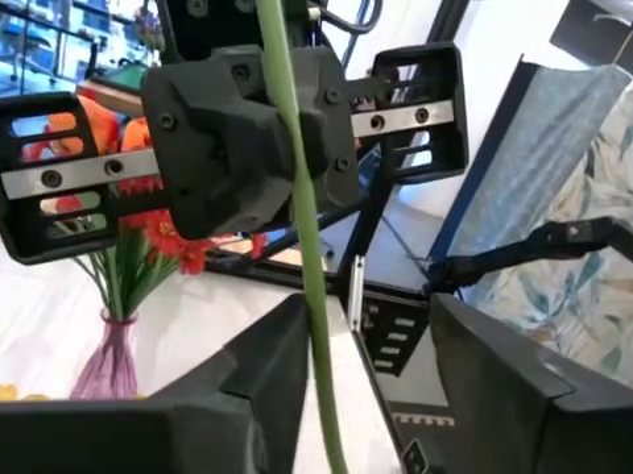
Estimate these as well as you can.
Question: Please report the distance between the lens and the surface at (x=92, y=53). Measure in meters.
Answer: 3.624 m.

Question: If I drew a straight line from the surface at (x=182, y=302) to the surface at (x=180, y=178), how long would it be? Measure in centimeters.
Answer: 62.7 cm.

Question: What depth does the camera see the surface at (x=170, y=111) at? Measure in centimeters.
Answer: 14.9 cm.

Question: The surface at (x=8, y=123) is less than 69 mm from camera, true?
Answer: No.

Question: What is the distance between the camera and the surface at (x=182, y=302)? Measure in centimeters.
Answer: 73.7 cm.

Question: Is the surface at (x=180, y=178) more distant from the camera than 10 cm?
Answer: Yes.

